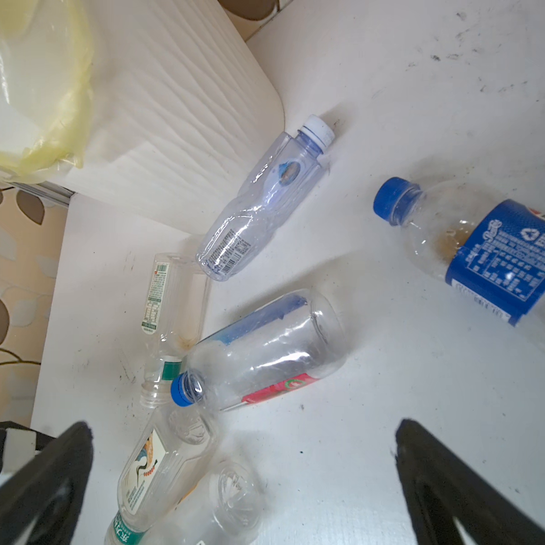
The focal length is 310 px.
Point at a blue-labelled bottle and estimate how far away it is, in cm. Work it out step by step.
Position in the image: (287, 173)
Edge pixels: (244, 181), (288, 216)
Size in pixels = √((288 - 244)² + (216 - 181)²) = 56 px
Real size ≈ 5.6 cm
Depth = focal length × real size / size in pixels = 310 × 5.6 / 56 = 31.0 cm
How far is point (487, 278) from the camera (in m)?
0.168
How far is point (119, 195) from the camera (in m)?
0.294
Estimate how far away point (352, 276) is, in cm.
27.0
